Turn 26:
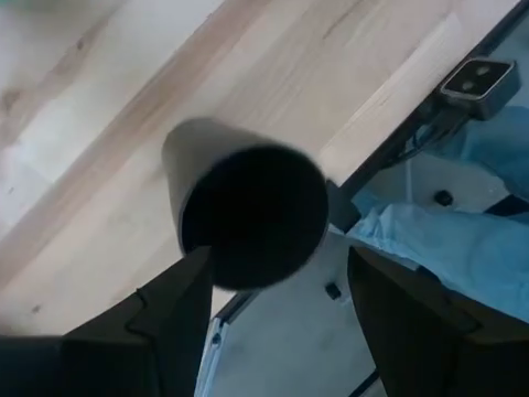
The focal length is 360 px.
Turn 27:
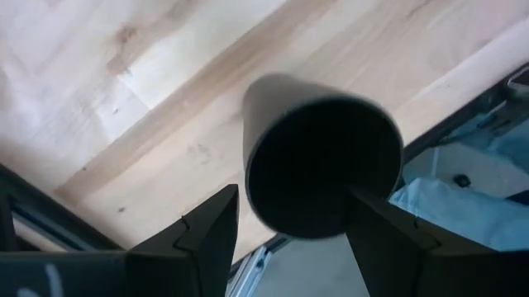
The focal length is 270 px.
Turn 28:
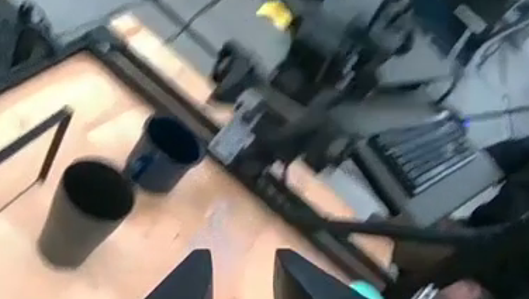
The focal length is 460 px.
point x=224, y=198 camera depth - 79cm
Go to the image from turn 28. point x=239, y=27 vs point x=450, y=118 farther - point x=239, y=27
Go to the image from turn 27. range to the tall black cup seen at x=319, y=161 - 19cm
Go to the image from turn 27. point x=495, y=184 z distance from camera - 134cm
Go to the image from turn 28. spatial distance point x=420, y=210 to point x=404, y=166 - 11cm
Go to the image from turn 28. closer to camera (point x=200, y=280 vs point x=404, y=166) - point x=200, y=280
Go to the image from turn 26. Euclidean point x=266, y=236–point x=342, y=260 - 138cm
